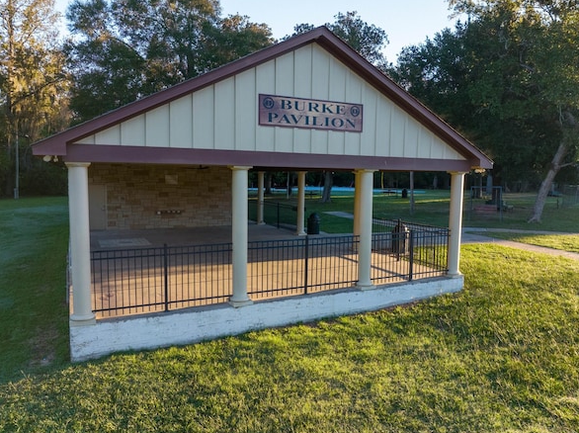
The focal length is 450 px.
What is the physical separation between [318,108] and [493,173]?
92.9ft

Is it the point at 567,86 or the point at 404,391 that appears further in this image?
the point at 567,86

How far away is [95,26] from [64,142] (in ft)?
75.1

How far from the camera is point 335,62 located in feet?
26.4

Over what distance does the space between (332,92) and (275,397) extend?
5.26m

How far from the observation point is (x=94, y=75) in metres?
23.4

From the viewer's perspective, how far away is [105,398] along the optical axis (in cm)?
536

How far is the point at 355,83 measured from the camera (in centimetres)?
826

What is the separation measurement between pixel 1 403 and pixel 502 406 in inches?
238

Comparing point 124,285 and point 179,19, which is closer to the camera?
point 124,285

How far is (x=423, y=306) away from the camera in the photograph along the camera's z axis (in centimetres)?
874

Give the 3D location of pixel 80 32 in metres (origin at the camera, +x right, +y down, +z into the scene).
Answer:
(-11.75, -10.37, 25.36)

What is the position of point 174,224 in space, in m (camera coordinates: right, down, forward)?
(-4.16, 0.30, 16.23)

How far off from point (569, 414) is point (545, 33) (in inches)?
719

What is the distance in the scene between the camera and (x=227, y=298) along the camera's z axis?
25.3ft

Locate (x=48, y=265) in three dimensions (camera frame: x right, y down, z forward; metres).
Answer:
(-6.89, 1.40, 12.92)

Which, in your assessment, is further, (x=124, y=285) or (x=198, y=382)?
(x=124, y=285)

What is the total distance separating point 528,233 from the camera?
59.1ft

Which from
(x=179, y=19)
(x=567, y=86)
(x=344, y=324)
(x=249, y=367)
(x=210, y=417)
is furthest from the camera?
(x=179, y=19)

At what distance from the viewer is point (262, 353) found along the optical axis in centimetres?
664

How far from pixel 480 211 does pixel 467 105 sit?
621 centimetres

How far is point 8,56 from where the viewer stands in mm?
37555

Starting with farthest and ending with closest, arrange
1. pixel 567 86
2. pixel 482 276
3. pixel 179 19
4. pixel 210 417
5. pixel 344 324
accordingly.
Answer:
1. pixel 179 19
2. pixel 567 86
3. pixel 482 276
4. pixel 344 324
5. pixel 210 417
